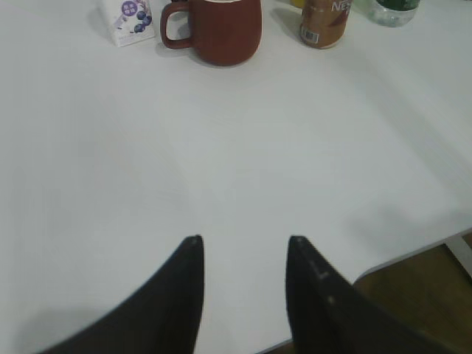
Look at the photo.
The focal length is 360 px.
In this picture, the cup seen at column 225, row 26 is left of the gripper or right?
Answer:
Left
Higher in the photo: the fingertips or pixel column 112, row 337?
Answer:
The fingertips
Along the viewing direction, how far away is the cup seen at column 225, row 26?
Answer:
Approx. 38.8 centimetres
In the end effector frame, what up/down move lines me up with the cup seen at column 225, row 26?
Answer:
Up by 7.4 centimetres
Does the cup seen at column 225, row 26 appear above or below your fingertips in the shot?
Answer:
Above
